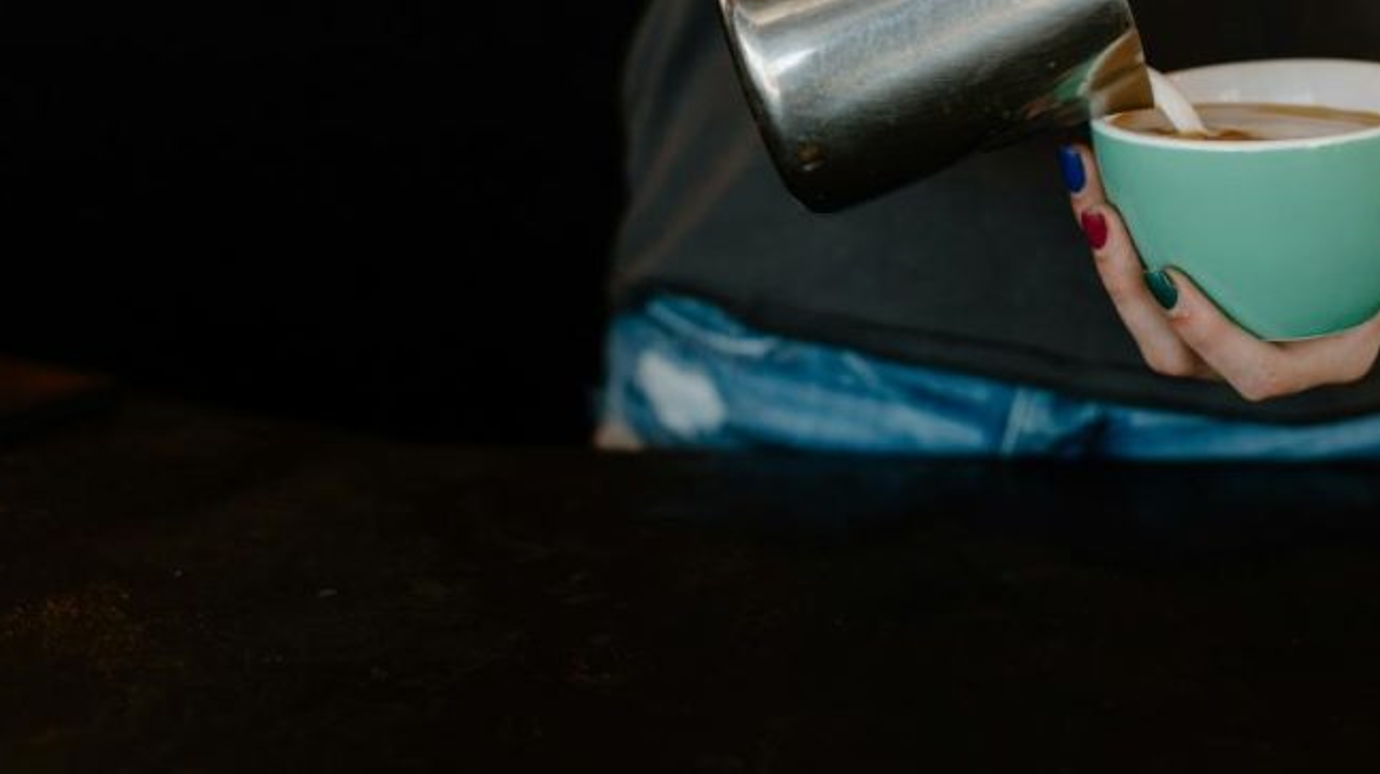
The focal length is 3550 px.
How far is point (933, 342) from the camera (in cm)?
124.0
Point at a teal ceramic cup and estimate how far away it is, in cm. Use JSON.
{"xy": [1287, 192], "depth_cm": 104.4}
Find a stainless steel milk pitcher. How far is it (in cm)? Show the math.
Pixel: (918, 24)
Edge pixels: (730, 41), (1127, 7)
Size in the image = √((1127 − 730)² + (41 − 7)²) = 398 px
Actual size ≈ 11.9 cm
Depth = focal length × actual size ÷ size in the image = 3550 × 11.9 ÷ 398 = 106.1 cm
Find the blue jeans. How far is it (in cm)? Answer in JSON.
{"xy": [965, 412], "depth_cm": 124.1}
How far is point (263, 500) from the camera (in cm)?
111.8
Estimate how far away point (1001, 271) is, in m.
1.25
